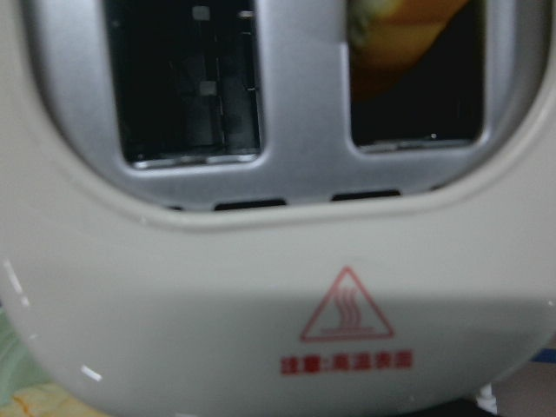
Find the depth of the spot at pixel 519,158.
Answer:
7.4 cm
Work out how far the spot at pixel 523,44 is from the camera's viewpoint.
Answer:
7.3 cm
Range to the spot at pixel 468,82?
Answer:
7.9 cm
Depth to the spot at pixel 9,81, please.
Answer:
6.6 cm
